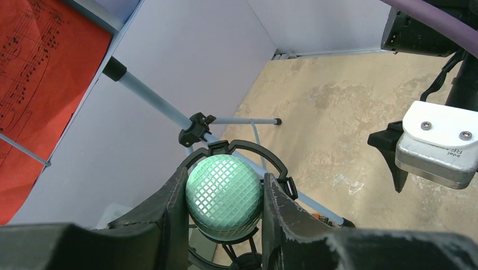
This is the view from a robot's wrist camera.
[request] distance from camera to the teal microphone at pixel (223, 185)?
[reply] ~10.8 cm
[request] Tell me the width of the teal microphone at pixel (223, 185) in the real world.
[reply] ~3.1 cm
